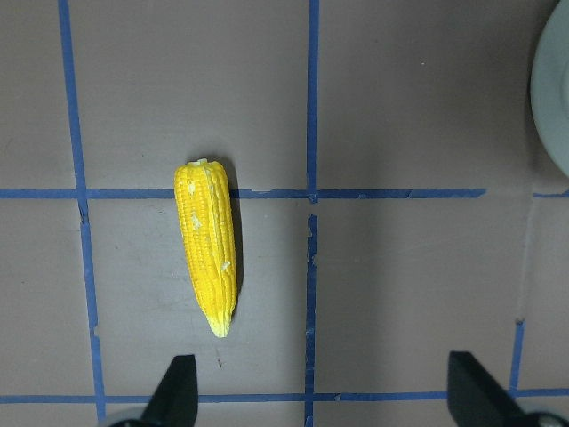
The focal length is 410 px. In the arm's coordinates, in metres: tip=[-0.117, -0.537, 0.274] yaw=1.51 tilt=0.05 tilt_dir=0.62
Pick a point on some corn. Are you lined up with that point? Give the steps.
Corn: at (200, 181)
Spot straight below the gripper: (291, 229)
Error right in the image ≈ -0.085 m
Error up in the image ≈ 0.056 m
Image right, in the arm's axes = (cos(yaw), sin(yaw)) = (cos(1.51), sin(1.51)) = (0.061, 0.998)
Image up, in the arm's axes = (-sin(yaw), cos(yaw)) = (-0.998, 0.061)
Move = error right × image right + error up × image up = -0.085 × (0.061, 0.998) + 0.056 × (-0.998, 0.061) = (-0.061, -0.081) m
New position = tip + move = (-0.117, -0.537) + (-0.061, -0.081) = (-0.178, -0.618) m
Length of the move = √((-0.061)² + (-0.081)²) = 0.101 m
Lined up (within 0.02 m)? 0.101 ≥ 0.02, so no
